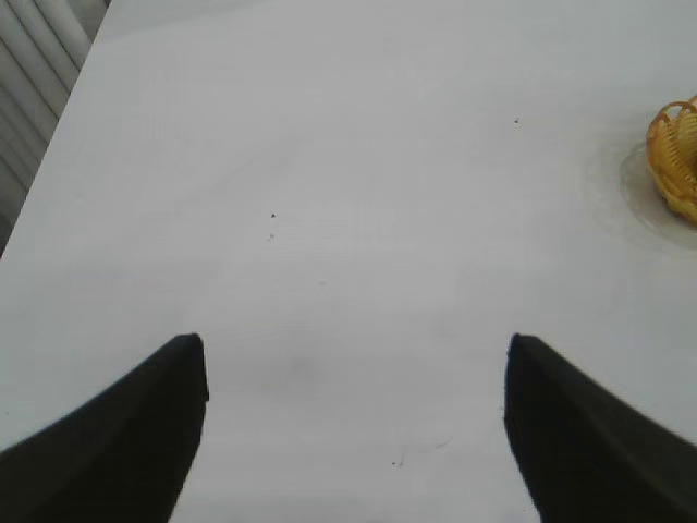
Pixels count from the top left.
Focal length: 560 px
<question>What distance separates the point at (158, 241) from the camera?</question>
<answer>41.8 centimetres.</answer>
<question>Determine whether the point at (315, 324) is located at a distance greater than 29 centimetres from the camera. Answer yes or no.</question>
<answer>Yes.</answer>
<question>Could you figure out which of the point at (424, 374) and the point at (445, 159) is farther away?</question>
<answer>The point at (445, 159).</answer>
<question>Need depth of the point at (97, 299) from the camera.</question>
<answer>39.1 centimetres.</answer>
<question>I need the actual distance from the point at (97, 299) to the point at (561, 257), not the on-screen one.</question>
<answer>32.7 centimetres.</answer>
<question>Please tell me the depth of the point at (561, 257) as seen from the camera.</question>
<answer>40.5 centimetres.</answer>
